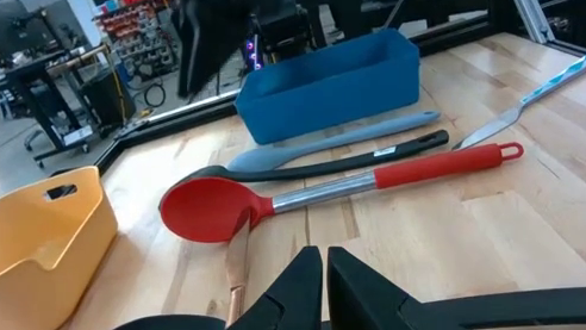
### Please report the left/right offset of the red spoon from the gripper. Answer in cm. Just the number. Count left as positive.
+9.4

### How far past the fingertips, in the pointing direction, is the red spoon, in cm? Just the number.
25.9

